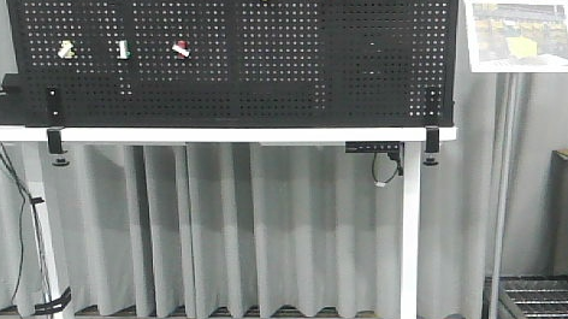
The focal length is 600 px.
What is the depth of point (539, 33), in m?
1.581
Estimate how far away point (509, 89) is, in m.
1.619
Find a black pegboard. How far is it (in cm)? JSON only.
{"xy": [315, 55], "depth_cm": 135.4}
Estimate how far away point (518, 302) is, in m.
2.032
